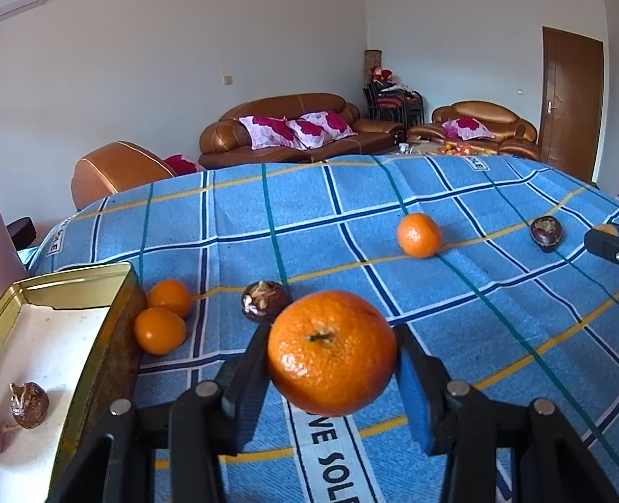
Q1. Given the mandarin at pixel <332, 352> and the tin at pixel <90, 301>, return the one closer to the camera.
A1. the mandarin

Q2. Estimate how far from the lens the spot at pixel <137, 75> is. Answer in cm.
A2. 181.7 cm

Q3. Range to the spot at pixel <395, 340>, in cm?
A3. 10.0 cm

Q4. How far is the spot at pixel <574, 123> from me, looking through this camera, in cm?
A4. 246.5 cm

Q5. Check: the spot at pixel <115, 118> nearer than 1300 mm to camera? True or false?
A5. false

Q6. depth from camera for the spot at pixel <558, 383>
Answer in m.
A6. 0.136 m

